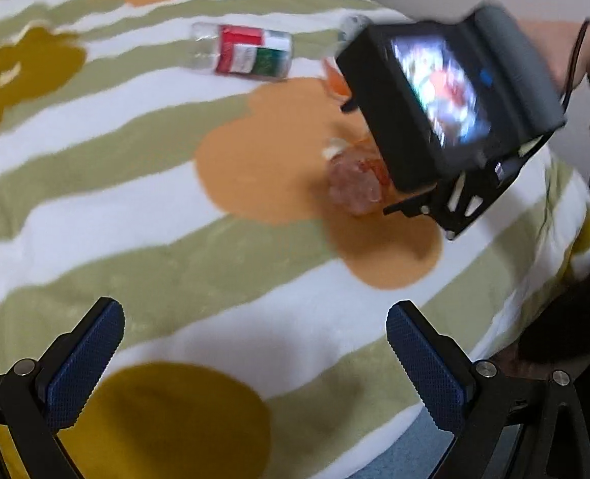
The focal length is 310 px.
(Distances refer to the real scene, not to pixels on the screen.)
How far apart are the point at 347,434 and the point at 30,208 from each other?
32.7 cm

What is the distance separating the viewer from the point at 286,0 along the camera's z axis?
475 millimetres

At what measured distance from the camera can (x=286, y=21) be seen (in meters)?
0.446

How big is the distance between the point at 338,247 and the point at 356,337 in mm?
80

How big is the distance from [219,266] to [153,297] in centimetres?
5.6

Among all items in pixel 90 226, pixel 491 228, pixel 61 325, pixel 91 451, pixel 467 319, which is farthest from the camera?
pixel 491 228

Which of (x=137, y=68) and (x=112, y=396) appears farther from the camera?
(x=137, y=68)

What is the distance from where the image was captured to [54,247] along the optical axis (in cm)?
20.2

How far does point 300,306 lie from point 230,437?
0.367 feet

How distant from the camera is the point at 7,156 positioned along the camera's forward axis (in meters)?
0.221

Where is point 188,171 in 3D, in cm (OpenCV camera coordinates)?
(-9.8, -6.3, 27.4)

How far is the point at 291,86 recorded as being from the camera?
1.223 ft

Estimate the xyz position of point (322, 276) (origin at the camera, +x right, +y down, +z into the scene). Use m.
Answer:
(0.023, 0.030, 0.256)

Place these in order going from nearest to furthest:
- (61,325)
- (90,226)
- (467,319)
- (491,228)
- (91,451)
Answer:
(91,451), (61,325), (90,226), (467,319), (491,228)

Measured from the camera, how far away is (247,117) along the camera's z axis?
32.7 cm

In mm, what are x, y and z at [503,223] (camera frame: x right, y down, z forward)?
(288, -16, 363)

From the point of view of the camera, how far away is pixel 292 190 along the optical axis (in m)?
0.293

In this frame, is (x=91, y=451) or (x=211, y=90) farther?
(x=211, y=90)

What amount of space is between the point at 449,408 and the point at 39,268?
0.900 feet

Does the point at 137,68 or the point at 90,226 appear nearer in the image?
the point at 90,226

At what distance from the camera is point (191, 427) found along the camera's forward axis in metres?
0.174

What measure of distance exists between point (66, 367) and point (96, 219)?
0.653 ft

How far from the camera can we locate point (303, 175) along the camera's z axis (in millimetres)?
305
